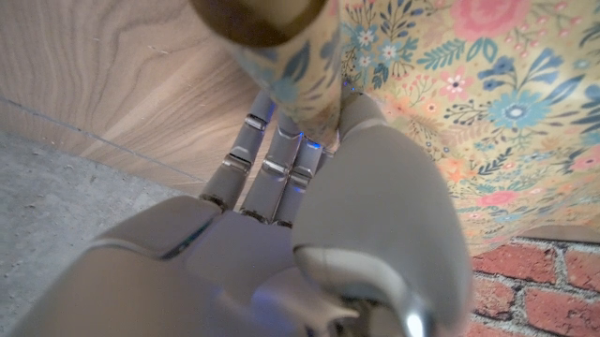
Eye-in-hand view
- Would the surface at <181, 131> be farther from the viewpoint than the surface at <107, 162>?
[A] No
[B] Yes
- [A]
- From where this photo was taken, how far away is the surface at <180, 32>?
[A] 7.8 inches
[B] 4.3 inches
[C] 14.1 inches
[D] 25.7 inches
- [B]
- Quick one: depth of the surface at <60, 105>?
[A] 5.4 inches
[B] 12.9 inches
[C] 8.3 inches
- [C]
- what is distance of the surface at <519, 85> to the camera
[A] 1.2 inches
[B] 3.7 inches
[C] 6.5 inches
[D] 2.1 inches
- [B]
- how far is it the surface at <107, 162> to the surface at <519, 85>
[A] 12.1 inches
[B] 21.0 inches
[C] 36.4 inches
[D] 63.2 inches
- [B]
